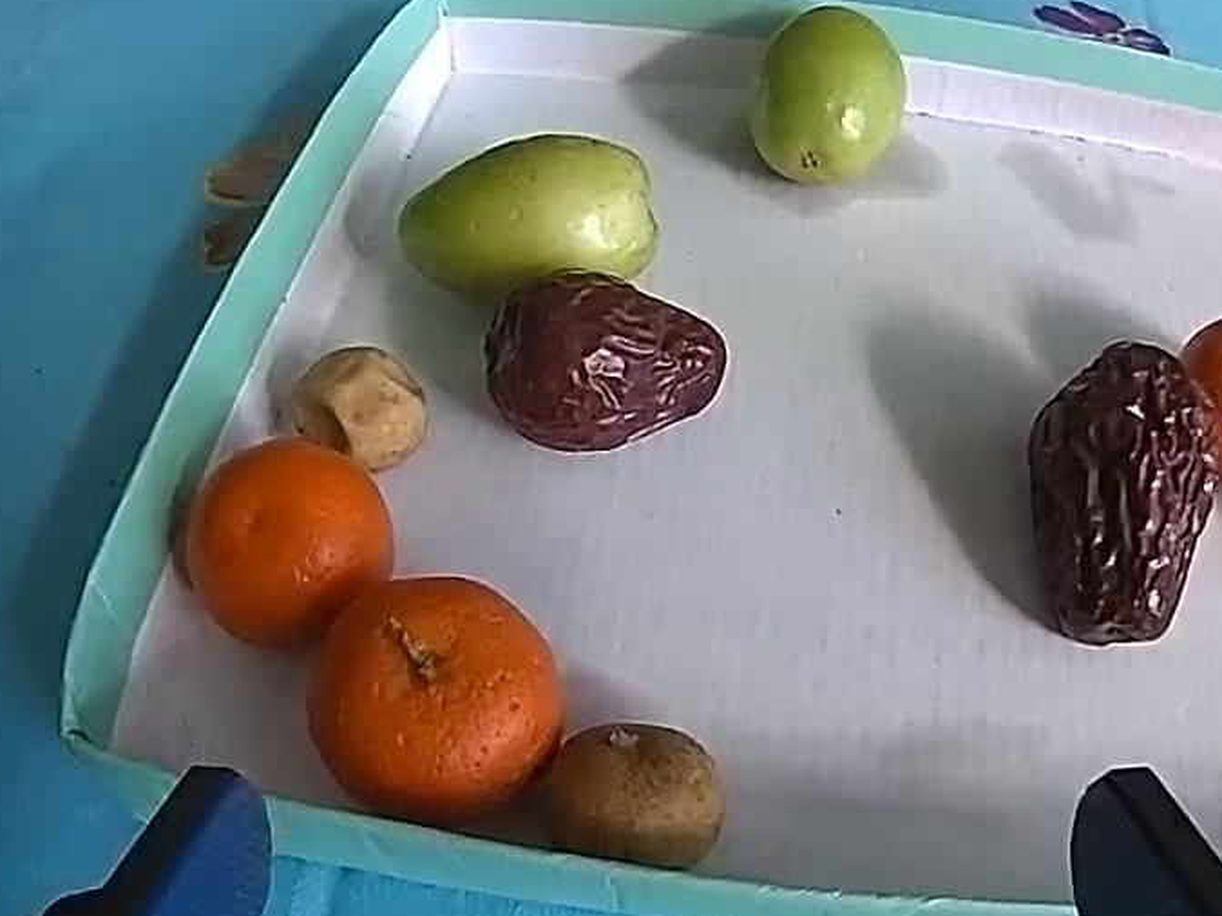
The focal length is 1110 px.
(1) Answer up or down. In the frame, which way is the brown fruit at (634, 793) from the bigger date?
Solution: down
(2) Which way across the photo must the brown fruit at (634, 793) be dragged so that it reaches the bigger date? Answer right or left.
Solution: right
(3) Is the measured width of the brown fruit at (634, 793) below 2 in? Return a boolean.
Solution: true
